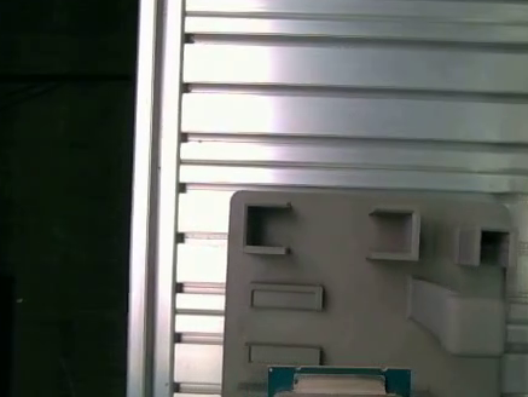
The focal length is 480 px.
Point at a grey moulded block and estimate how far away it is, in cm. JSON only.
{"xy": [468, 324], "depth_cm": 23.4}
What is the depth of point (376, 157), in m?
0.381
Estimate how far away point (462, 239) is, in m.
0.362
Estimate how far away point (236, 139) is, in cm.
38.3
